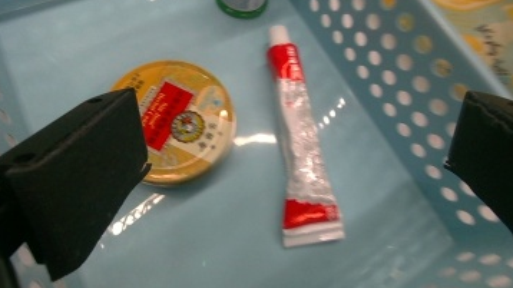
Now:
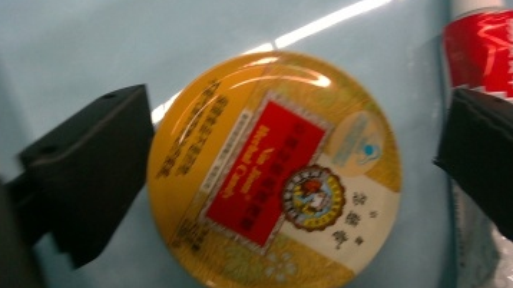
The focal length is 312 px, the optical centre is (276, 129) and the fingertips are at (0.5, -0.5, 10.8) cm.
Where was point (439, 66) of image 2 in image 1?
[269, 76]
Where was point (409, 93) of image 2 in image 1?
[253, 88]
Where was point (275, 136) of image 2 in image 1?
[168, 97]
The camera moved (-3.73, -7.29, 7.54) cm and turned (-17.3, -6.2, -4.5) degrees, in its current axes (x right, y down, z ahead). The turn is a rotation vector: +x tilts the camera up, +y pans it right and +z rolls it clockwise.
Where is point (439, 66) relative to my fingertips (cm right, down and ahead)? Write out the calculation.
Same point in image 1: (269, 76)
Lens distortion: small
Without the rotation = (269, 76) rotated by (17.3, 6.2, 4.5) degrees = (313, -29)
Disparity in x = 313 − 439 = -126 px
Pixels from centre = 313 − 276 = 37 px
Depth = (focal length × move right − pixels from centre × move ahead) ÷ disparity = (312 × (-3.73) − 37 × 7.54) ÷ (-126) = (-1163.76 − 278.98) ÷ (-126) = -1442.74 ÷ (-126) = 11.5 cm
Right of the camera = (x − centre x) × depth ÷ focal length = (439 − 276) × 11.5 ÷ 312 = 6.0 cm
Down from the camera = (y − centre y) × depth ÷ focal length = (66 − 129) × 11.5 ÷ 312 = -2.3 cm
Offset = (right, down, depth) − fingertips = (6.0, -2.3, 11.5) − (0.5, -0.5, 10.8) = (5.5, -1.8, 0.7) cm
Between the fingers? no
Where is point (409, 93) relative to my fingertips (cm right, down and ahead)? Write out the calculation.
Same point in image 1: (253, 88)
Lens distortion: small
Without the rotation = (253, 88) rotated by (17.3, 6.2, 4.5) degrees = (294, -15)
Disparity in x = 294 − 409 = -115 px
Pixels from centre = 294 − 276 = 18 px
Depth = (focal length × move right − pixels from centre × move ahead) ÷ disparity = (312 × (-3.73) − 18 × 7.54) ÷ (-115) = (-1163.76 − 135.72) ÷ (-115) = -1299.48 ÷ (-115) = 11.3 cm
Right of the camera = (x − centre x) × depth ÷ focal length = (409 − 276) × 11.3 ÷ 312 = 4.8 cm
Down from the camera = (y − centre y) × depth ÷ focal length = (93 − 129) × 11.3 ÷ 312 = -1.3 cm
Offset = (right, down, depth) − fingertips = (4.8, -1.3, 11.3) − (0.5, -0.5, 10.8) = (4.3, -0.8, 0.5) cm
Between the fingers? maybe
